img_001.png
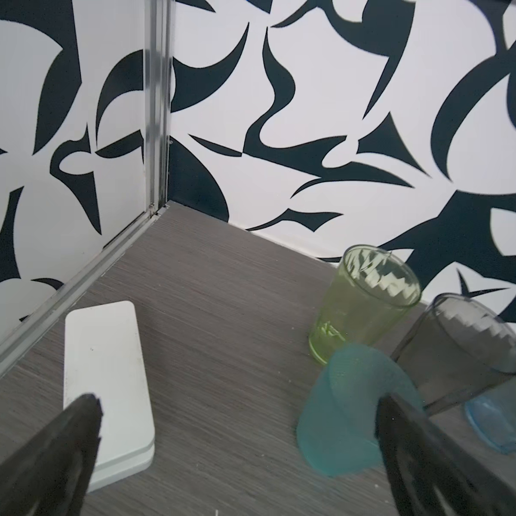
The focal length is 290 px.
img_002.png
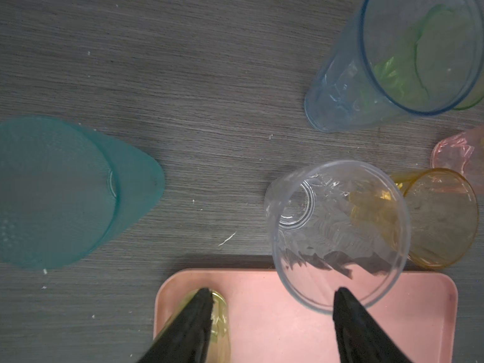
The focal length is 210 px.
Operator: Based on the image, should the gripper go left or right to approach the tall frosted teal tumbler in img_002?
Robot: left
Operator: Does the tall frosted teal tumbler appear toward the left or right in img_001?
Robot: right
